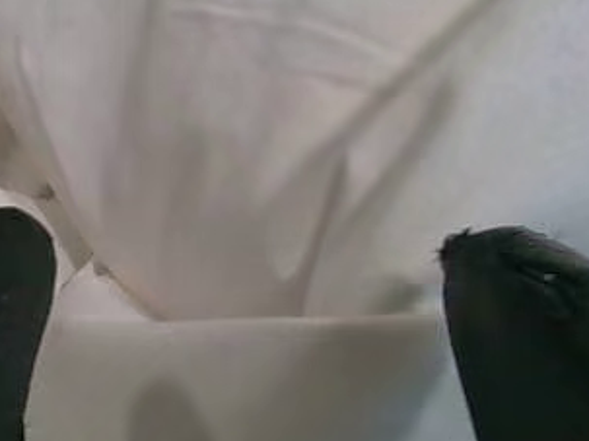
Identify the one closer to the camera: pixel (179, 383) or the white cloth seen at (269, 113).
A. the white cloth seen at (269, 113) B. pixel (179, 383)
B
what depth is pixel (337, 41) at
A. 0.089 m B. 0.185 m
B
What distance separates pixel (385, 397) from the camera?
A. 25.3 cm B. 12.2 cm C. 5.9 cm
B
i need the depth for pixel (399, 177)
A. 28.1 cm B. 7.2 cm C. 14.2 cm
C
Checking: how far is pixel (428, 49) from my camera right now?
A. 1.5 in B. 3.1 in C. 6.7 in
C
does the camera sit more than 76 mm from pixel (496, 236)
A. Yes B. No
A
